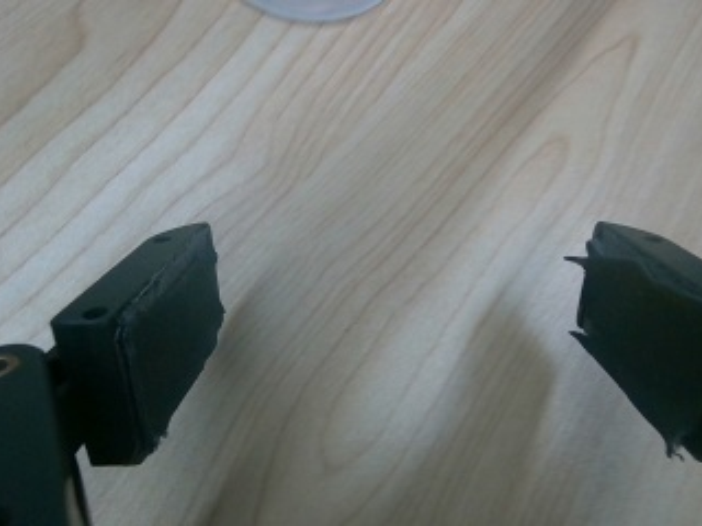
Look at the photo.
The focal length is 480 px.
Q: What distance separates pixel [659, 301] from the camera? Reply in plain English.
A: The estimated depth of pixel [659, 301] from the camera is 75 mm.
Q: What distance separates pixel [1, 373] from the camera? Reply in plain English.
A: The estimated depth of pixel [1, 373] from the camera is 65 mm.
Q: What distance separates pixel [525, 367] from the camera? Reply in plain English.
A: The estimated depth of pixel [525, 367] from the camera is 108 mm.
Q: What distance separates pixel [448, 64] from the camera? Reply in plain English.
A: The estimated depth of pixel [448, 64] from the camera is 136 mm.
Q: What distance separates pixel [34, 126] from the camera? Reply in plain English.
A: The estimated depth of pixel [34, 126] from the camera is 122 mm.
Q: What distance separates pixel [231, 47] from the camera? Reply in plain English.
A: The estimated depth of pixel [231, 47] from the camera is 134 mm.
